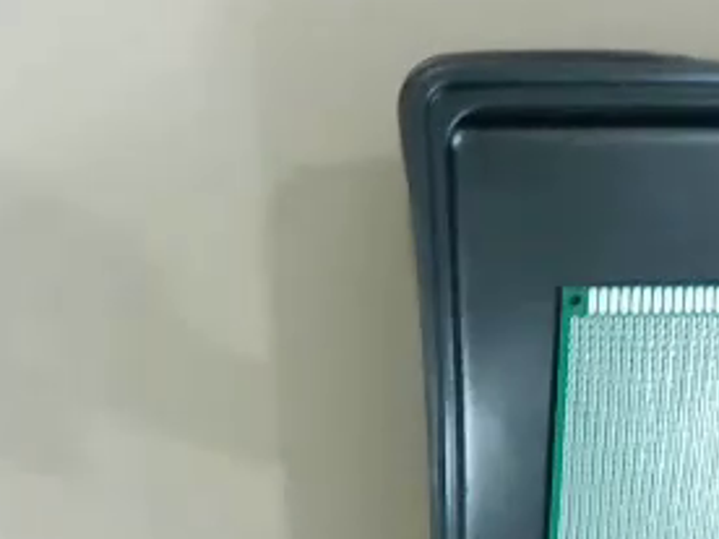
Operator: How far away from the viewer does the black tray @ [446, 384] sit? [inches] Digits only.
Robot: 6.7
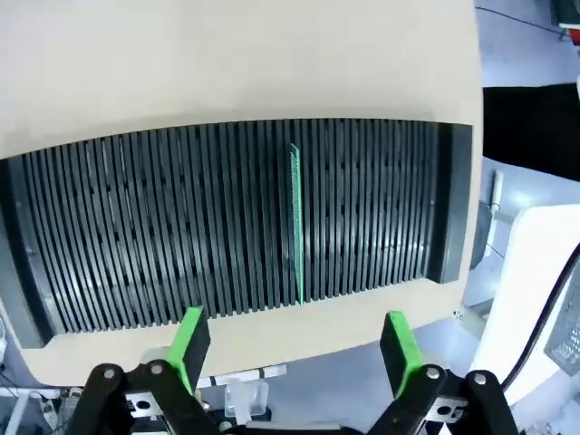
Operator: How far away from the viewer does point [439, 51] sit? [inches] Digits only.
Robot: 12.1
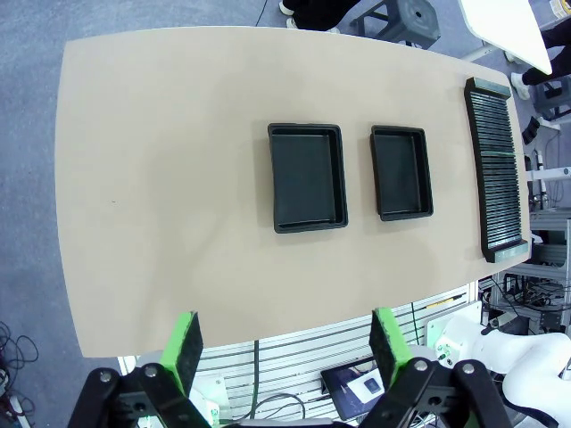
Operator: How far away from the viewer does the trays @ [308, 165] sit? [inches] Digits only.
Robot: 23.2
